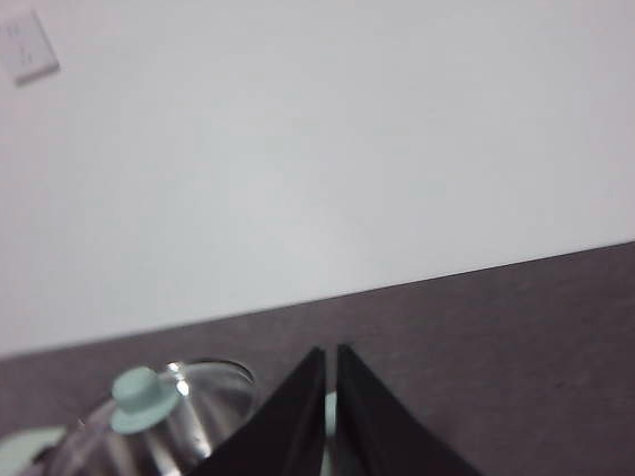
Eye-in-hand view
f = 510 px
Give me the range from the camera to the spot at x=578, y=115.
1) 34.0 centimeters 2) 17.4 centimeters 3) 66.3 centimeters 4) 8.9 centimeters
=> 3) 66.3 centimeters
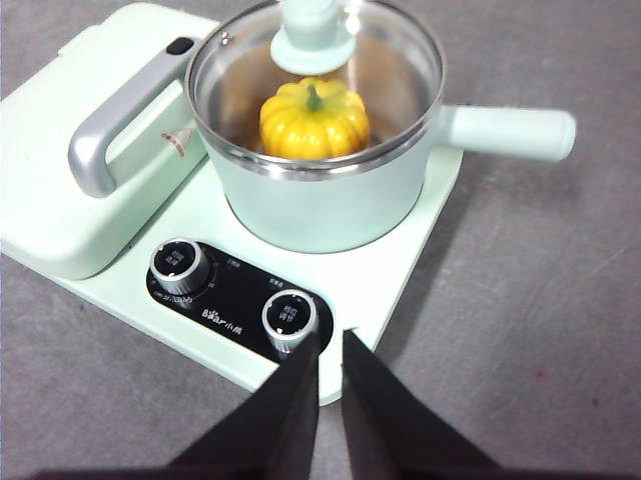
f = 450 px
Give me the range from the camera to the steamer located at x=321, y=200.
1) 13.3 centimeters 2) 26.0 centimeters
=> 2) 26.0 centimeters
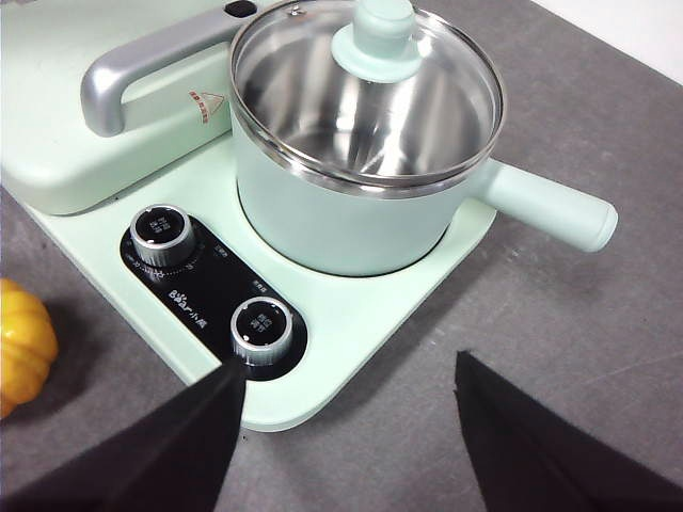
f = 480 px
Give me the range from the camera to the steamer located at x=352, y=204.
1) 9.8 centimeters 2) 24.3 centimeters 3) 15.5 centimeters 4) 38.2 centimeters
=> 2) 24.3 centimeters
